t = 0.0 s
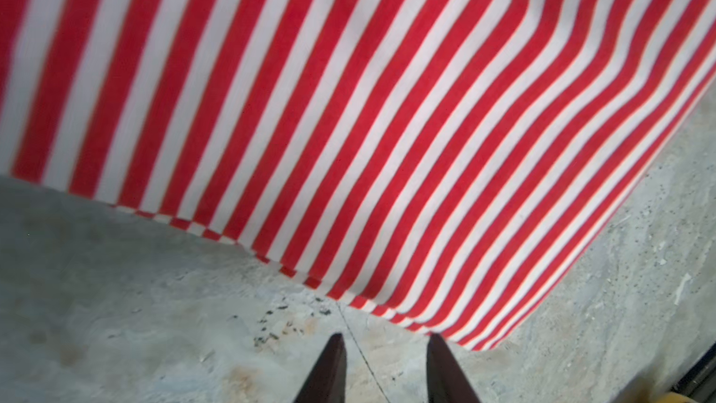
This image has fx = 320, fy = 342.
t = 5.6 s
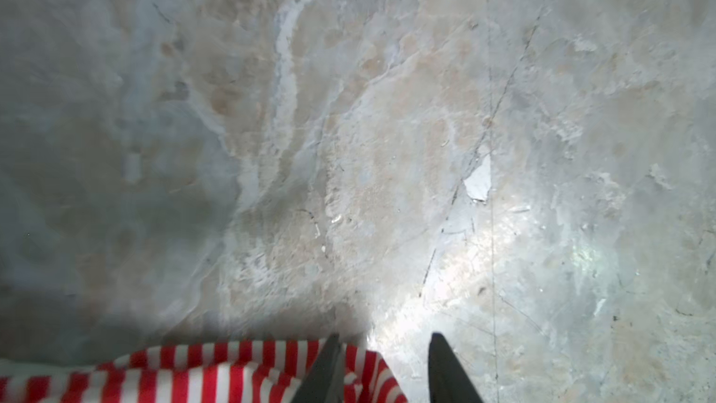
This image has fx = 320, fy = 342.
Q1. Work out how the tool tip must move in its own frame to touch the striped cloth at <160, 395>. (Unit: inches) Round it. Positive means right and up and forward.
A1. -3, -1, 0

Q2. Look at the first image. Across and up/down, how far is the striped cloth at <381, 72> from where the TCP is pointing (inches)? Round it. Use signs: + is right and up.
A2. 0, 3

